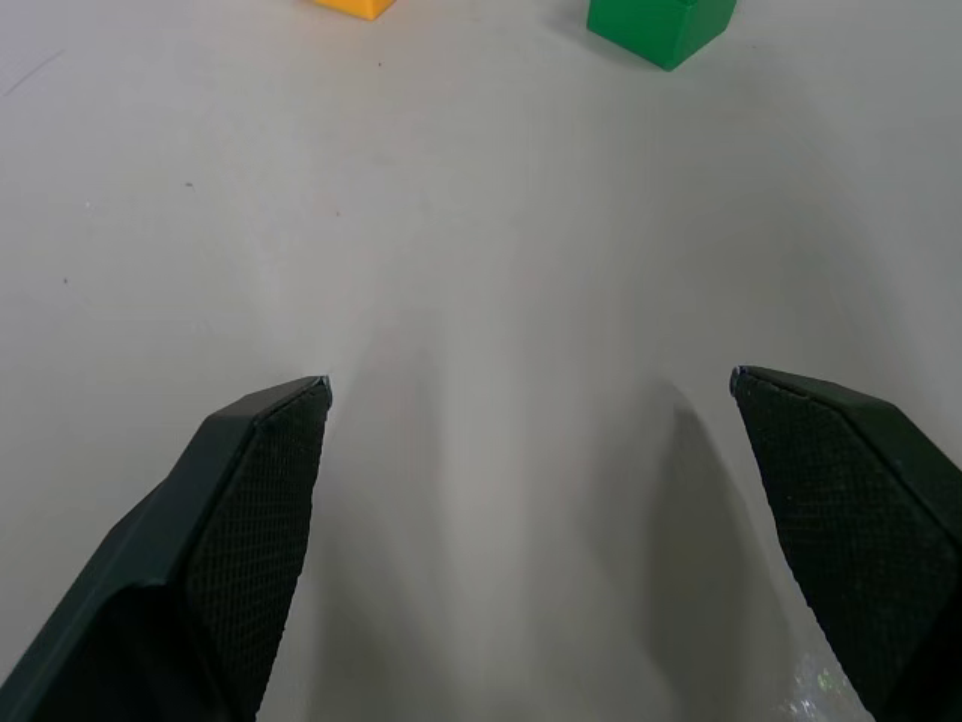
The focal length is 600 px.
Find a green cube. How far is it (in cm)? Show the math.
Location: (662, 23)
Opposite edges: (598, 35), (719, 35)
Span in pixels = 719 - 598 = 121 px
Physical span ≈ 3.5 cm
Depth = focal length × physical span / span in pixels = 600 × 3.5 / 121 = 17.4 cm
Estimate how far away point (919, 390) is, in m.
0.113
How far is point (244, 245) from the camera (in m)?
0.133
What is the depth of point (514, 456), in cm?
10.7
